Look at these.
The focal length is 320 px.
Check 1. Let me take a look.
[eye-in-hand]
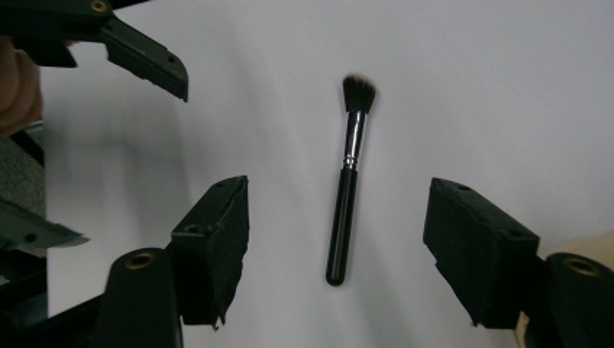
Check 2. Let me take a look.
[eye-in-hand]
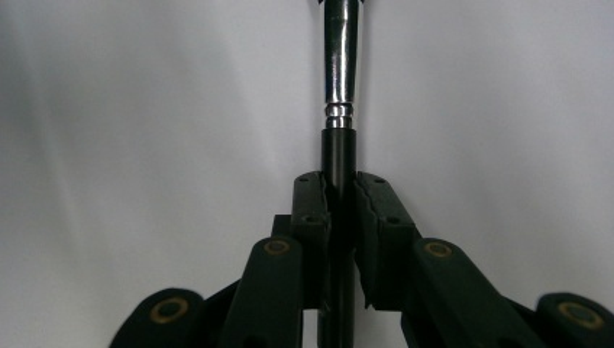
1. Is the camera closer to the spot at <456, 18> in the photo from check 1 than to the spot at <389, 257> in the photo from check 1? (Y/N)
N
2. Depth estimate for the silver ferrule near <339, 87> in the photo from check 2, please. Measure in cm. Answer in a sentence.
I'd say 9.3 cm.
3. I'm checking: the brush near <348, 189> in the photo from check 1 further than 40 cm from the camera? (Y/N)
N
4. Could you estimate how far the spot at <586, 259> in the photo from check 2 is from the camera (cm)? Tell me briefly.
10.8 cm from the camera.
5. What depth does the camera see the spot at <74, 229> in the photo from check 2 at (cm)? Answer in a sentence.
Its depth is about 12.0 cm.
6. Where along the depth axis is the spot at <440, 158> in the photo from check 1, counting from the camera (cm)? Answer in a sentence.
It's about 22.4 cm away.
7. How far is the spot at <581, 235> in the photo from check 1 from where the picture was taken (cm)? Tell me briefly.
19.8 cm, roughly.
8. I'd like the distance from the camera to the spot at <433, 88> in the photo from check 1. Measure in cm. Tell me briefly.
Approximately 24.6 cm.
